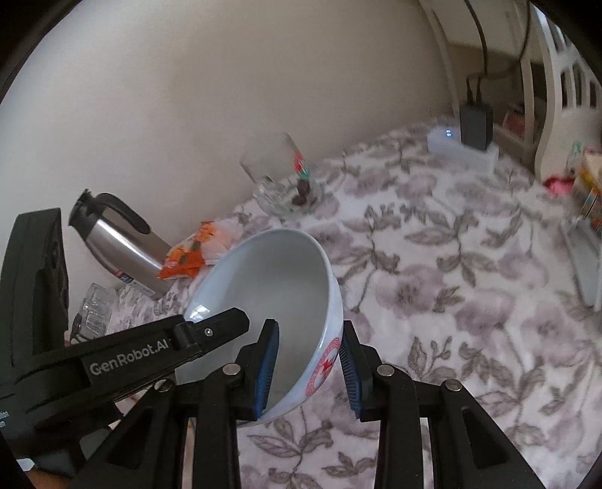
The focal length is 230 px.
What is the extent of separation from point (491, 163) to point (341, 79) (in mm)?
302

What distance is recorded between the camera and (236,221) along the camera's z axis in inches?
16.29

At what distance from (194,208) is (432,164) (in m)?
0.494

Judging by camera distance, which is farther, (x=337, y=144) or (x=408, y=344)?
(x=337, y=144)

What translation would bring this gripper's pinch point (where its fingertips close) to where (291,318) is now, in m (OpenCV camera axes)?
(-0.010, -0.004, 0.012)

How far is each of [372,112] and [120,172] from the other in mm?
562

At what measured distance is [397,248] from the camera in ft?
0.815

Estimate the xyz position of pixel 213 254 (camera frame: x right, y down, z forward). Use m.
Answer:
(-0.153, -0.017, 0.365)

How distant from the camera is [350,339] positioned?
9.6 centimetres

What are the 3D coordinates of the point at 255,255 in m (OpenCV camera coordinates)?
(-0.032, -0.006, 0.149)

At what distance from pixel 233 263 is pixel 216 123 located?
36.1 centimetres

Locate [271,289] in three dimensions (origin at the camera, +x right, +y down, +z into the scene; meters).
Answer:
(-0.022, 0.016, 0.150)

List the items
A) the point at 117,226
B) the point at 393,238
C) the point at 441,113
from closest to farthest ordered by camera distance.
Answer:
the point at 393,238 → the point at 117,226 → the point at 441,113

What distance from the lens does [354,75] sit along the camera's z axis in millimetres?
322

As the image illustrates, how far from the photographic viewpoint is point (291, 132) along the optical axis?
40.0 centimetres

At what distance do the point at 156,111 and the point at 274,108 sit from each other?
0.236 metres

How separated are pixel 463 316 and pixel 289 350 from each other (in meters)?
0.164

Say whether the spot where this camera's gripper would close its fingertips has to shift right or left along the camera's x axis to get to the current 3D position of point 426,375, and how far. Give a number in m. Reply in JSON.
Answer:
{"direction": "right", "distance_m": 0.106}

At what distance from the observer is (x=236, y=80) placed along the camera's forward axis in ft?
0.996

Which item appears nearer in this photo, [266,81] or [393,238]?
[393,238]

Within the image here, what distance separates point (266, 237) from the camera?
142 mm

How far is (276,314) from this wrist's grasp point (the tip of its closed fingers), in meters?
0.026

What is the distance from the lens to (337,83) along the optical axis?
333mm

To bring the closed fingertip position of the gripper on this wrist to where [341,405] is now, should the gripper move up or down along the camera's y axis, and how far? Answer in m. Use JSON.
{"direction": "down", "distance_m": 0.095}

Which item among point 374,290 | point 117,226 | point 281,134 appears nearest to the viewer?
point 374,290

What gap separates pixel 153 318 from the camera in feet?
1.336

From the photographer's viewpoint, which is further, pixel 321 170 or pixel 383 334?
pixel 321 170
